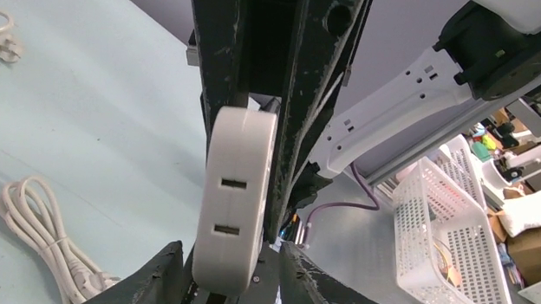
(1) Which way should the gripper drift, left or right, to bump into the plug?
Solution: left
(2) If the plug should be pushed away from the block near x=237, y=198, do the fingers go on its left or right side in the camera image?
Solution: right
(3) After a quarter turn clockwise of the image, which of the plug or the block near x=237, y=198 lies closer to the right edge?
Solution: the plug
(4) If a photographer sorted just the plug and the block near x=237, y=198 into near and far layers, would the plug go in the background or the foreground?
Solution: the background
